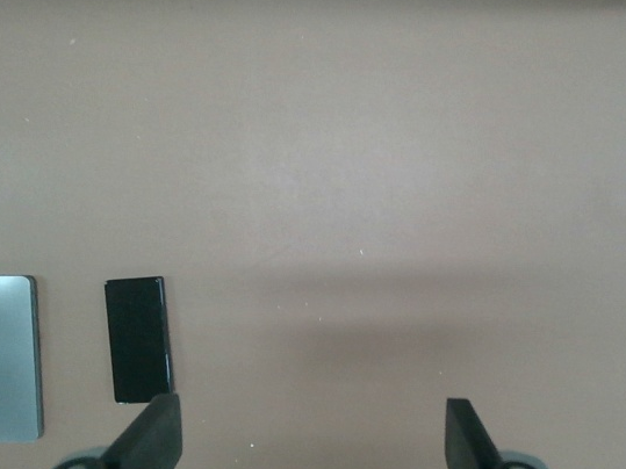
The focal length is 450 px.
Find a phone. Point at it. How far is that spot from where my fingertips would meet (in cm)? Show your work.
Where the fingertips would meet: pixel (318, 408), depth: about 16.4 cm
Phone: pixel (137, 338), depth: about 55.6 cm
Ahead = object depth - fingertip depth = 55.6 - 16.4 = 39.2 cm
Right of the fingertips: about -25.1 cm
Down from the fingertips: about 5.7 cm
Distance = sqrt(ahead^2 + right^2 + down^2) = sqrt(39.2^2 + (-25.1)^2 + 5.7^2) = 46.9 cm
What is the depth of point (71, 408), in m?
0.573
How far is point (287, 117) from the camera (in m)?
0.545
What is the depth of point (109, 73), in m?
0.544
